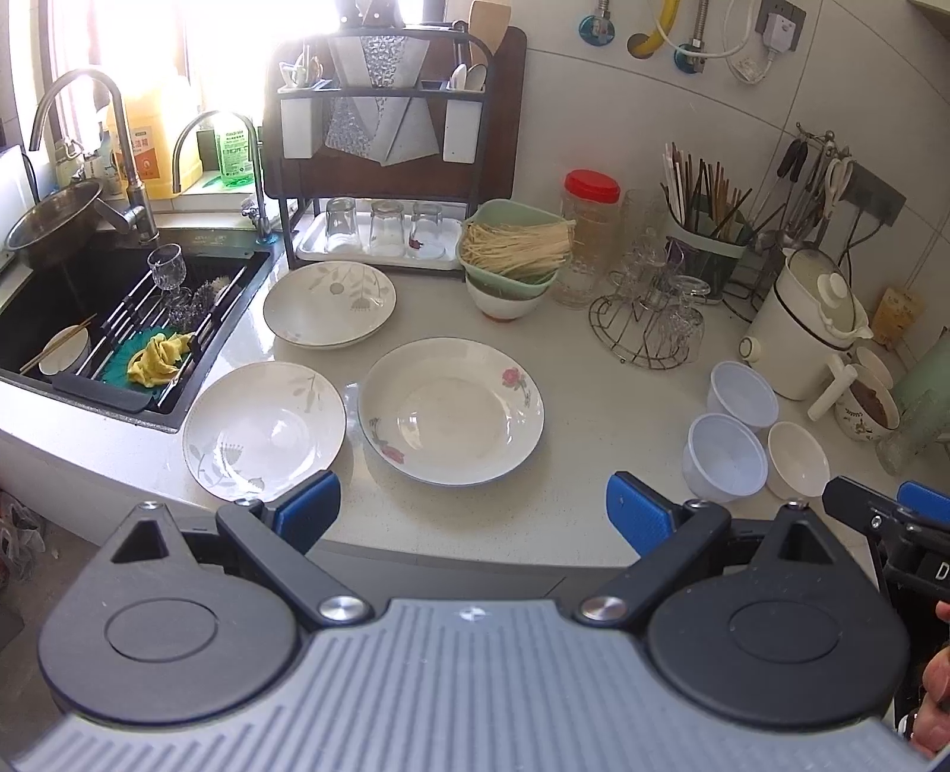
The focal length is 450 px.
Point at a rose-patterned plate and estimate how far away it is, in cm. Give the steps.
Pixel: (451, 413)
Edges: (357, 411), (544, 411)
Apparent size = 544 - 357 = 187 px
Real size: about 20.5 cm
Distance = focal length * real size / apparent size = 450 * 20.5 / 187 = 49.3 cm
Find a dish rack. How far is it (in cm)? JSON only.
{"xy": [380, 178], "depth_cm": 64.8}
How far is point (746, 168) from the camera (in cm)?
65.0
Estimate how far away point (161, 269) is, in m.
0.64
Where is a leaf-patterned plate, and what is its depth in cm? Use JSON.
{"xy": [264, 430], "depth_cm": 46.6}
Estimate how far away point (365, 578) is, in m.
0.44
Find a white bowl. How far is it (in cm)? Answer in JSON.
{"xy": [798, 457], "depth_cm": 51.0}
